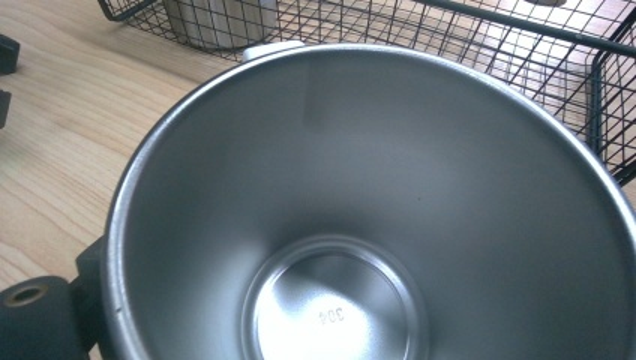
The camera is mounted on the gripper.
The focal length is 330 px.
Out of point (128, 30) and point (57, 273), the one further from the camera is point (128, 30).
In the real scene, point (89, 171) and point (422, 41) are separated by 257 mm, point to point.
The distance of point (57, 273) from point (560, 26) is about 412 mm.
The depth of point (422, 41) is 269 mm.
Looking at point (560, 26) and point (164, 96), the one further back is point (560, 26).
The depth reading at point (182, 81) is 232 mm.
